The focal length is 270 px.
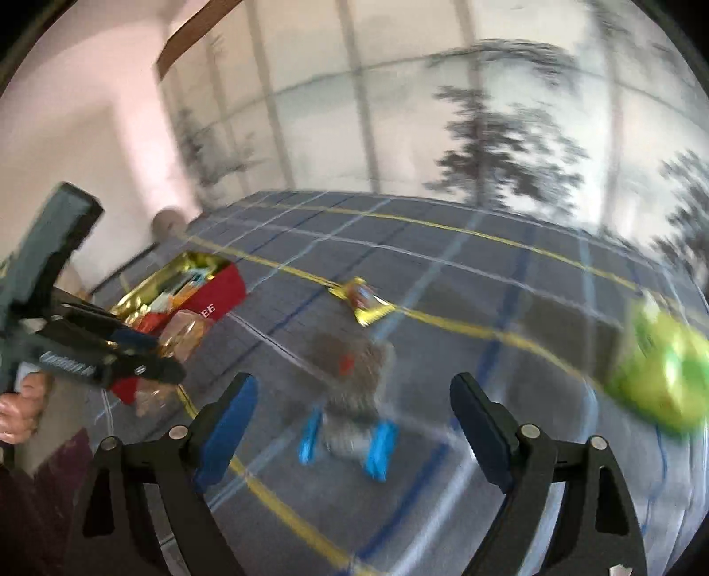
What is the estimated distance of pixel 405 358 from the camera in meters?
0.216

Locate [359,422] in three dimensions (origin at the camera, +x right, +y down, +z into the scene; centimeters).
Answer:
(0.2, 8.0, 17.4)

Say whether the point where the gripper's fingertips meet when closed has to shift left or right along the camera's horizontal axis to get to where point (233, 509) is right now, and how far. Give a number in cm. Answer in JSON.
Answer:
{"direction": "left", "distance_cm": 8.5}

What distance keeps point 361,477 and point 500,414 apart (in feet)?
0.367

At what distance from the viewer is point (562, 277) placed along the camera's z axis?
0.265m

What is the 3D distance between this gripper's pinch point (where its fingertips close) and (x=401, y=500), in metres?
0.084

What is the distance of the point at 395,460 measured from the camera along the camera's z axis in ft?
0.499

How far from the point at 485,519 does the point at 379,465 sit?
77 millimetres

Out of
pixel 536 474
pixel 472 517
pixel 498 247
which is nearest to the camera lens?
pixel 536 474

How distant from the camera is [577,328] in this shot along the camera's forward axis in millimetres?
205

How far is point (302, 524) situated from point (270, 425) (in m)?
0.082

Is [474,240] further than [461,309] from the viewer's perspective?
Yes

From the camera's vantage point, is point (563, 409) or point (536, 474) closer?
point (536, 474)

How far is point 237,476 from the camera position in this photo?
0.155 metres

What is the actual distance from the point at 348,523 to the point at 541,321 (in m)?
0.237

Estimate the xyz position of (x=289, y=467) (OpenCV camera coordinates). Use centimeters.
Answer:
(-4.5, 11.1, 15.9)

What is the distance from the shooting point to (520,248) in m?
0.322

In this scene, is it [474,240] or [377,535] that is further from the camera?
[474,240]

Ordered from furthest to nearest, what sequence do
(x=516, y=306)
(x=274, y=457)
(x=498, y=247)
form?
1. (x=498, y=247)
2. (x=516, y=306)
3. (x=274, y=457)

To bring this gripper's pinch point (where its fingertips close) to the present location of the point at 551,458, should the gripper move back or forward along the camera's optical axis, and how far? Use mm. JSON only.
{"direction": "back", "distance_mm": 79}

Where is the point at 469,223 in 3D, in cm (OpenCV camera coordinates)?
(18.0, -12.7, 39.4)

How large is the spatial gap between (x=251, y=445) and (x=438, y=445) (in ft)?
0.438

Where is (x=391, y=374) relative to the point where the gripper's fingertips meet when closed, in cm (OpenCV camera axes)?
(2.7, 1.8, 7.6)

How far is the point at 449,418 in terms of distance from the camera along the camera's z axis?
168 mm

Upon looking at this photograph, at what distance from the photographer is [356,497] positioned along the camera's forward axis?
0.448ft

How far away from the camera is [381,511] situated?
0.417 ft
